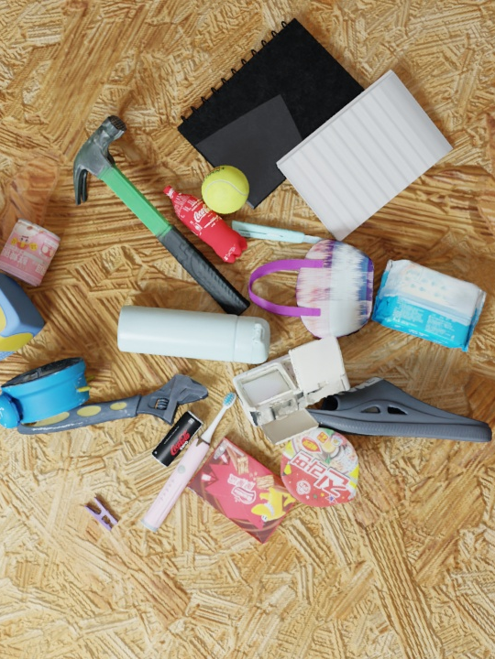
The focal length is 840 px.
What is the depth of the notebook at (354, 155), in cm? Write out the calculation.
Opposite edges: (305, 203), (421, 108)
Physical span across the view ≈ 21.2 cm
Span in the image = √((421 − 305)² + (203 − 108)²) = 150 px
Distance from the camera = focal length × physical span / span in the image = 840 × 21.2 / 150 = 118.7 cm
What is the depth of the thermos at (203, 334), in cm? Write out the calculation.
Opposite edges: (117, 328), (270, 343)
Physical span across the view ≈ 21.2 cm
Span in the image = √((270 − 117)² + (343 − 328)²) = 154 px
Distance from the camera = focal length × physical span / span in the image = 840 × 21.2 / 154 = 115.6 cm
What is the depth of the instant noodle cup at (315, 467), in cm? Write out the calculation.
Opposite edges: (320, 427), (320, 506)
Physical span across the view ≈ 10.6 cm
Span in the image = 506 − 427 = 79 px
Distance from the camera = focal length × physical span / span in the image = 840 × 10.6 / 79 = 112.7 cm
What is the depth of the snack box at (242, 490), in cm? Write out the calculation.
Opposite edges: (205, 461), (283, 519)
Physical span across the view ≈ 13.6 cm
Span in the image = √((283 − 205)² + (519 − 461)²) = 97 px
Distance from the camera = focal length × physical span / span in the image = 840 × 13.6 / 97 = 117.8 cm
